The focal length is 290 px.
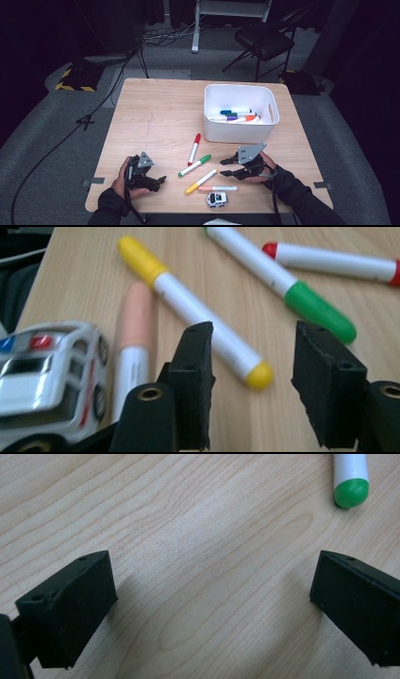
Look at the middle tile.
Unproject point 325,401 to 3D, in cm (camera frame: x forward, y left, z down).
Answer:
(7.4, -3.3, 1.6)

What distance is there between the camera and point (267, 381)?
0.144m

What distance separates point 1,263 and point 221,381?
0.836 feet

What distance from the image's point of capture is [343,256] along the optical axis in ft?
0.591

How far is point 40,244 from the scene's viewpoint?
33.6 centimetres

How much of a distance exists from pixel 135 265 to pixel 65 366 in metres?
0.083

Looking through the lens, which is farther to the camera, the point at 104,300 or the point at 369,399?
the point at 104,300

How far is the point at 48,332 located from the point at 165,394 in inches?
3.21

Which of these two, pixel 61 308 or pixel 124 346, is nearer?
pixel 124 346

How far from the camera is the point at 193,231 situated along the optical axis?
0.218 m

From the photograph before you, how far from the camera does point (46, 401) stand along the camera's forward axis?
11.3 centimetres

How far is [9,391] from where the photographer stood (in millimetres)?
114

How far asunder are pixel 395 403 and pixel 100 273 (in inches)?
7.22

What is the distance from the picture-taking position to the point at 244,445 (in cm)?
13.8

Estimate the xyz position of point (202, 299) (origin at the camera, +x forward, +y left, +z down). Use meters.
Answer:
(0.183, -0.002, -0.026)

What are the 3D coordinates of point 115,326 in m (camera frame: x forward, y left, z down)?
(0.174, 0.049, -0.008)

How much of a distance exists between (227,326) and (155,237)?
0.328 ft

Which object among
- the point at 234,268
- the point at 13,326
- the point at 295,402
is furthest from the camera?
the point at 13,326

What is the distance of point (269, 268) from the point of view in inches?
6.94

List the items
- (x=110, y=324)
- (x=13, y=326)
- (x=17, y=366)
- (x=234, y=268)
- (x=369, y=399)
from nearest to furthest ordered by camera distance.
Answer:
(x=369, y=399) → (x=17, y=366) → (x=110, y=324) → (x=234, y=268) → (x=13, y=326)

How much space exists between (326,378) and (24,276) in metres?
0.299

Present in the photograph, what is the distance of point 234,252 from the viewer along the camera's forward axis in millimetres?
191

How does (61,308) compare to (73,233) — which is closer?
(61,308)
